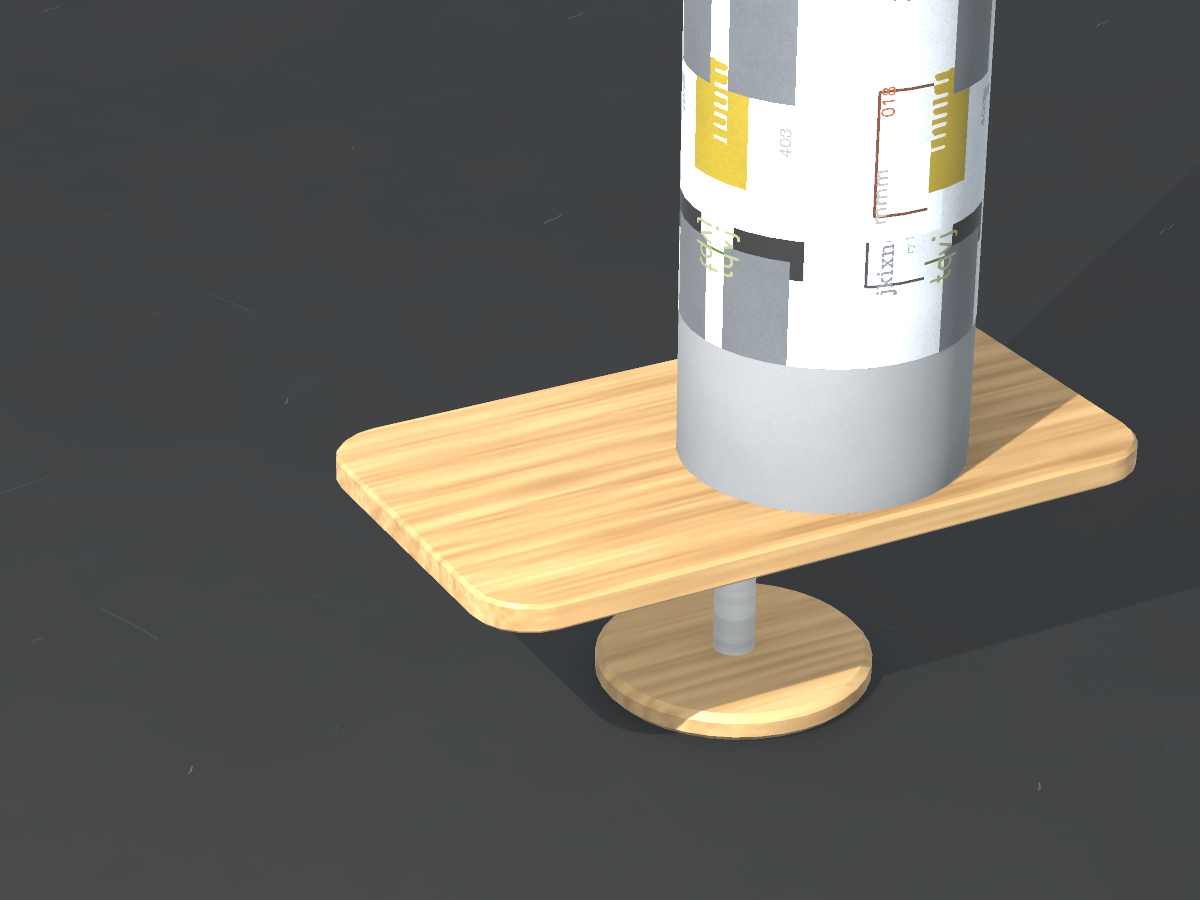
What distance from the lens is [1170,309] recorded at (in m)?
1.114

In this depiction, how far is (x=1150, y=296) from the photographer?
44.24 inches

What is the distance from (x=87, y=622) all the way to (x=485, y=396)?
7.07 inches

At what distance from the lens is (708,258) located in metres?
0.820

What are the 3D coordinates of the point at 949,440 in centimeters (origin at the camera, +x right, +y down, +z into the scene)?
(8.8, -0.2, 84.2)

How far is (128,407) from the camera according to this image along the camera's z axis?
3.423 feet

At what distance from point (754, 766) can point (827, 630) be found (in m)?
0.061

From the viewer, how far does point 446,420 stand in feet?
2.887

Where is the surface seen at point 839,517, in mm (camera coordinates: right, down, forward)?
(60, 17, 832)

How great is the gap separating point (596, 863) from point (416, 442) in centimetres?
12.5

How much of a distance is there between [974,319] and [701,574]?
9.9 centimetres

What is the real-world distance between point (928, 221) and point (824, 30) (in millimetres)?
58

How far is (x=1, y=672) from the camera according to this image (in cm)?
89.7

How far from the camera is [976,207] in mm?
821

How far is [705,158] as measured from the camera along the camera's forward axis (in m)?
0.810

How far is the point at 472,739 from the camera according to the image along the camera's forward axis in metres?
0.868

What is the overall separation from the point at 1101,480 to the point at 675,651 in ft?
0.403

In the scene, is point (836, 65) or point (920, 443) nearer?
point (836, 65)

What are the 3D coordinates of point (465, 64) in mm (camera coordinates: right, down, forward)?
(-54, -153, 1323)
